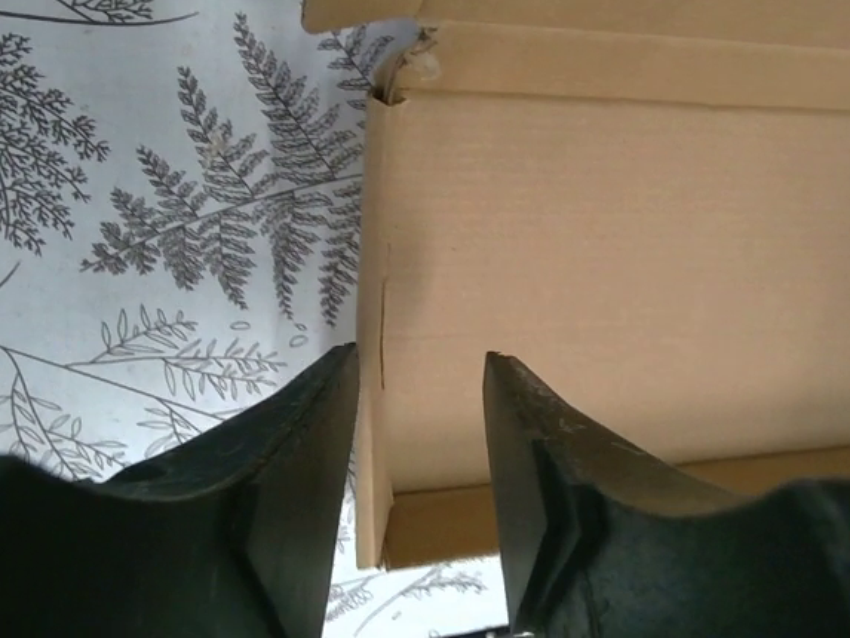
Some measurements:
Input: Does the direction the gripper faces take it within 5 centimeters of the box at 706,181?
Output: no
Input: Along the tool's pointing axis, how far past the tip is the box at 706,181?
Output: 2.6 inches
